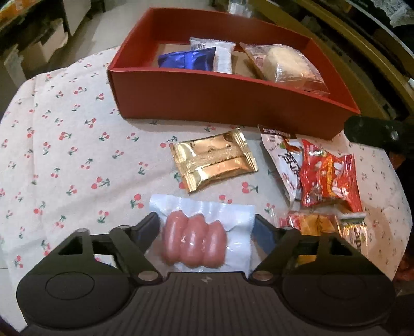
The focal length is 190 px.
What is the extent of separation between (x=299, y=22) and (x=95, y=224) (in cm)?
63.6

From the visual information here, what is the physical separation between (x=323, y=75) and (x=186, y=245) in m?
0.301

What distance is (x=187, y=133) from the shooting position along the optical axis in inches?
7.83

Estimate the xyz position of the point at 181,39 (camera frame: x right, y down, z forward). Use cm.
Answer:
(-4.2, -22.7, 26.3)

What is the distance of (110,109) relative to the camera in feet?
0.651

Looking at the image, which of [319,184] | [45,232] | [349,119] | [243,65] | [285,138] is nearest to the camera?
[349,119]

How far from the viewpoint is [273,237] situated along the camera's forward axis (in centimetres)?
10.5

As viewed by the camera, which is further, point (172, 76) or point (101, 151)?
point (101, 151)

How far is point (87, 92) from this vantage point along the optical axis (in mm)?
205

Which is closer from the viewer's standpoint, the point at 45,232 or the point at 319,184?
the point at 45,232

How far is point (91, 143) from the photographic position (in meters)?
0.178

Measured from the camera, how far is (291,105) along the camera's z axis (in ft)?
0.583

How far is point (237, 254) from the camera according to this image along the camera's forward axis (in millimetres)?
147

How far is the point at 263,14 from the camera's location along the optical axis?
535 millimetres

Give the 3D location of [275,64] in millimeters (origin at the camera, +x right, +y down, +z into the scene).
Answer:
(77, -125, 183)

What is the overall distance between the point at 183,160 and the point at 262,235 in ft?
0.330

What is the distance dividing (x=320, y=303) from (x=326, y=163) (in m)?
0.180
